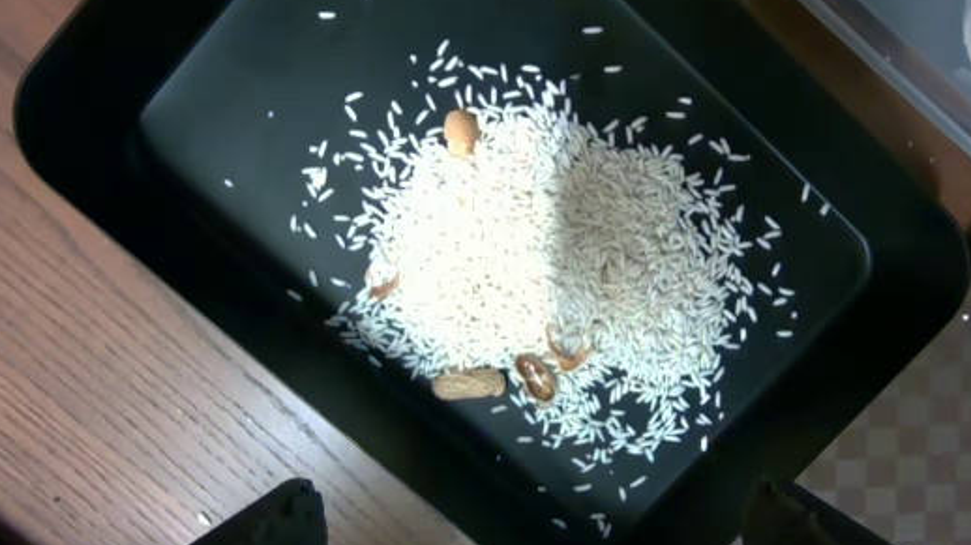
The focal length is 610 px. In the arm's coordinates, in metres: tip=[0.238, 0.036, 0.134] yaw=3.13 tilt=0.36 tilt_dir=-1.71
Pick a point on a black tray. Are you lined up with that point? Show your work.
Black tray: at (152, 88)
Where the gripper would land: (509, 345)
Gap right in the picture ≈ -0.131 m
Gap up in the picture ≈ 0.094 m
Picture right, in the arm's axes = (cos(yaw), sin(yaw)) = (cos(3.13), sin(3.13)) = (-1.000, 0.012)
Picture up, in the arm's axes = (-sin(yaw), cos(yaw)) = (-0.012, -1.000)
Move = gap right × picture right + gap up × picture up = -0.131 × (-1.000, 0.012) + 0.094 × (-0.012, -1.000) = (0.130, -0.096) m
Target = tip + move = (0.238, 0.036) + (0.130, -0.096) = (0.368, -0.060) m
Length of the move = √(0.130² + (-0.096)²) = 0.162 m
Lined up (within 0.02 m)? 0.162 ≥ 0.02, so no
